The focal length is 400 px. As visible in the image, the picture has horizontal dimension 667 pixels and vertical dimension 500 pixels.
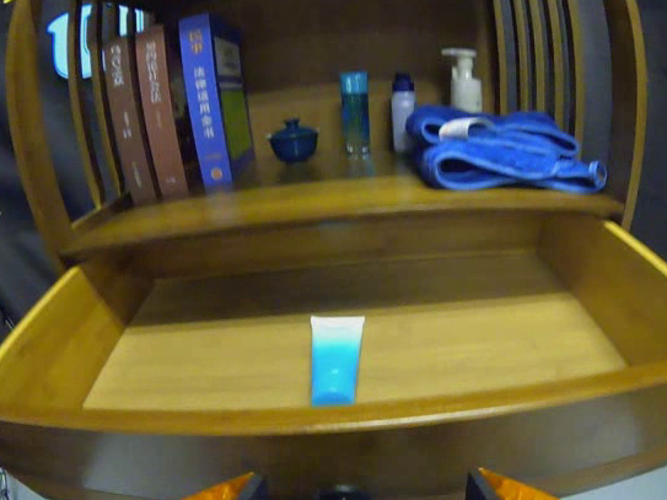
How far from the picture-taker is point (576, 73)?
37.1cm

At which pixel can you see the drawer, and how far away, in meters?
(359, 419), 0.133 meters

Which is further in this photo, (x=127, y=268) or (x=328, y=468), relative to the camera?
(x=127, y=268)

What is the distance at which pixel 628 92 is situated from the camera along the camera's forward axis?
27.8 centimetres

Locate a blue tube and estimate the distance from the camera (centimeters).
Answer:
[335,358], 33.0 centimeters

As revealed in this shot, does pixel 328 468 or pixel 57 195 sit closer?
pixel 328 468

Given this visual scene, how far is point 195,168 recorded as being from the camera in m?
0.531

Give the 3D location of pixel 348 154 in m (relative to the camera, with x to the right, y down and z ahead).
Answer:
(0.020, -0.167, 0.593)

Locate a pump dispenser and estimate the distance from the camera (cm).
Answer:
[463, 81], 52.0 cm

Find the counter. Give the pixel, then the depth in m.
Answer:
(334, 200), 0.371 m

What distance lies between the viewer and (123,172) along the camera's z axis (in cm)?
47.6

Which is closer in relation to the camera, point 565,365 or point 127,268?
point 565,365

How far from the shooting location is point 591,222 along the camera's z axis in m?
0.345

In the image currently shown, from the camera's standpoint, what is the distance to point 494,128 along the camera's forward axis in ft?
1.240

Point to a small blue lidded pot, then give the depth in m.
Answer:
(294, 139), 0.540 m

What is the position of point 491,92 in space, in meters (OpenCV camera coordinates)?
(0.252, -0.316, 0.594)

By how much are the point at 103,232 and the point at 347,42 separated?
491 millimetres

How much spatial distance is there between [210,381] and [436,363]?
7.83 inches

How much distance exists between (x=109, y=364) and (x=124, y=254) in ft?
0.515

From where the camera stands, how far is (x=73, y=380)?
30.1 centimetres

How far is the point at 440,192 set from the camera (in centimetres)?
36.9

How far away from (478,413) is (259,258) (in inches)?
15.68
